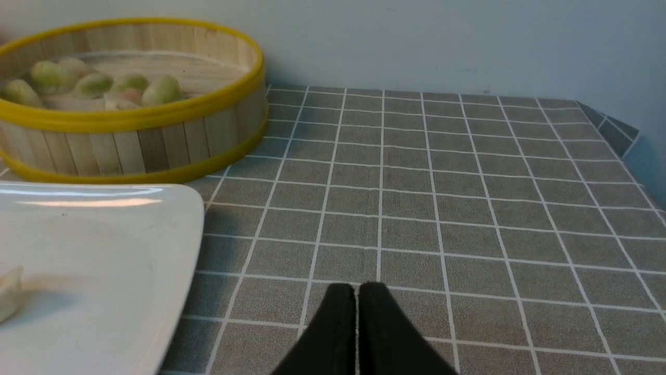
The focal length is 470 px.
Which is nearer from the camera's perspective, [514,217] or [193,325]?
[193,325]

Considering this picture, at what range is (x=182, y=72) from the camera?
21.35 inches

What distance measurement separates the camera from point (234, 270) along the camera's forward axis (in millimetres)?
338

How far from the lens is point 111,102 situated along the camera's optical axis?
435mm

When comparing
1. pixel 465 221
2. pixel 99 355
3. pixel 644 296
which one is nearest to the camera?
pixel 99 355

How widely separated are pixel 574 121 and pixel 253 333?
445mm

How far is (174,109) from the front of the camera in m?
0.385

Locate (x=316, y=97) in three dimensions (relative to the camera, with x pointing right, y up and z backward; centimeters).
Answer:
(-3.2, 12.1, -58.2)

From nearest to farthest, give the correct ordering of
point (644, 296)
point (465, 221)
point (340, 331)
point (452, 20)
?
point (340, 331)
point (644, 296)
point (465, 221)
point (452, 20)

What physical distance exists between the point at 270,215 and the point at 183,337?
0.421 feet

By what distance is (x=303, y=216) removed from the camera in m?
0.391

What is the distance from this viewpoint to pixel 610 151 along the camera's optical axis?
49.4 cm

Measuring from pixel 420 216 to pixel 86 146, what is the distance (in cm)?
27.5

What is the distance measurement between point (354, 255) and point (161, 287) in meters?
0.137

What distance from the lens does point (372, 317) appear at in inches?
3.84

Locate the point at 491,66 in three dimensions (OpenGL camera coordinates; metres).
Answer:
(0.182, 0.158, -0.579)

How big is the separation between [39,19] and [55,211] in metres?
0.341

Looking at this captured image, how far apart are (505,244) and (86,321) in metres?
0.300

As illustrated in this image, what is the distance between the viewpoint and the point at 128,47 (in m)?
0.567

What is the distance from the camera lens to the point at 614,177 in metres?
0.453

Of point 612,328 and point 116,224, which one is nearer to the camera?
point 612,328

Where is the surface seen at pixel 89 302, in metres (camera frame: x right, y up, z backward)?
(-0.164, -0.069, -0.307)

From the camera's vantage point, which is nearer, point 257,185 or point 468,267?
point 468,267
